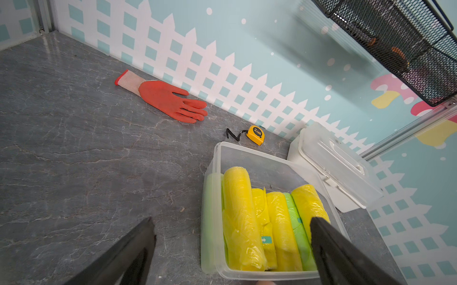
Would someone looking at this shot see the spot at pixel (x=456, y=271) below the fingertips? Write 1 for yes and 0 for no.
1.

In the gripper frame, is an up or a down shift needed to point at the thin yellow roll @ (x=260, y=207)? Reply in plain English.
It's down in the gripper's frame.

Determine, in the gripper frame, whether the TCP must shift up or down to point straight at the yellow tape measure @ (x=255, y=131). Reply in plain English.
The gripper should go down.

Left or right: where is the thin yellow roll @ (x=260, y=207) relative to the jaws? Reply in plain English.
It's right for the thin yellow roll @ (x=260, y=207).

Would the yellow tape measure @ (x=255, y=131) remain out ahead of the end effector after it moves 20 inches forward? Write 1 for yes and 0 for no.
0

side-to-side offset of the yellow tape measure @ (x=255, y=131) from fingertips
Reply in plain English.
I'd say 3.1 inches right.

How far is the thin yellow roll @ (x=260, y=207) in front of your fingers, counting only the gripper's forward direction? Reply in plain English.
6.3 inches along the approach axis.

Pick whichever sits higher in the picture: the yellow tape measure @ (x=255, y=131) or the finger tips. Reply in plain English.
The yellow tape measure @ (x=255, y=131) is higher in the picture.

